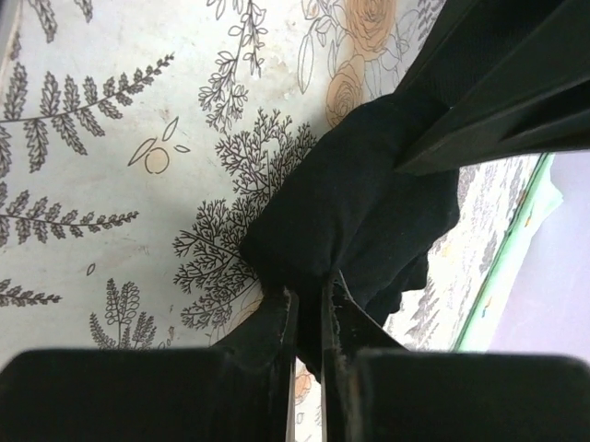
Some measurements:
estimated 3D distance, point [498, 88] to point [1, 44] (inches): 5
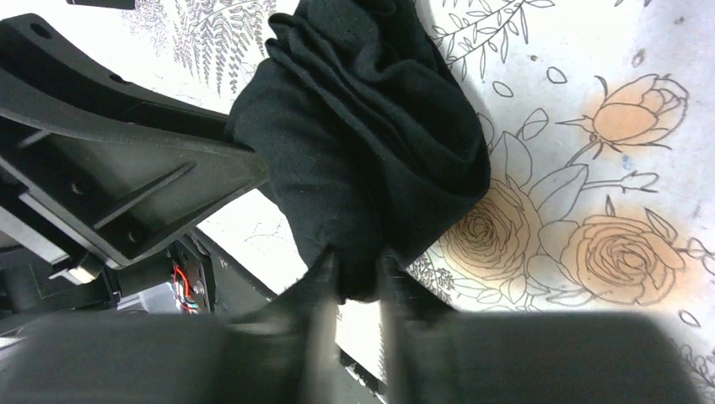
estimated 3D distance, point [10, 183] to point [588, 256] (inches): 8
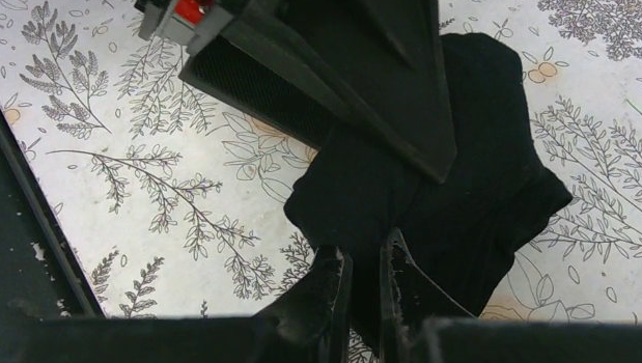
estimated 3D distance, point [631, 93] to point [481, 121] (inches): 5
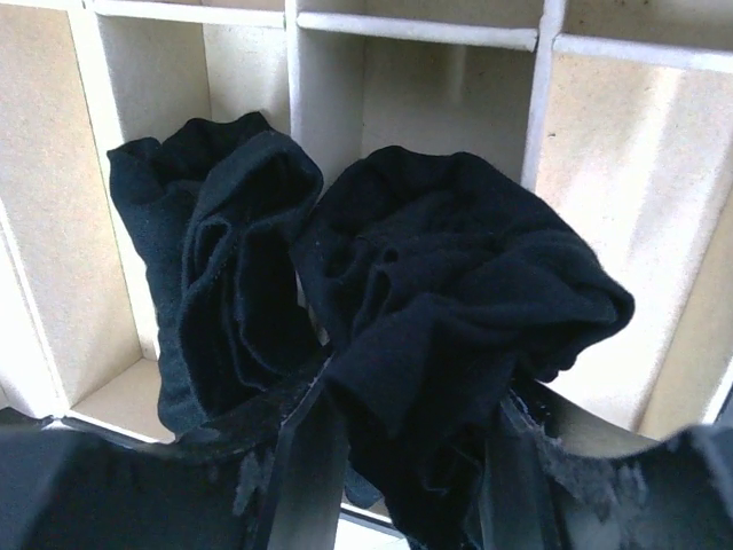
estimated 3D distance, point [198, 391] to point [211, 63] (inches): 5
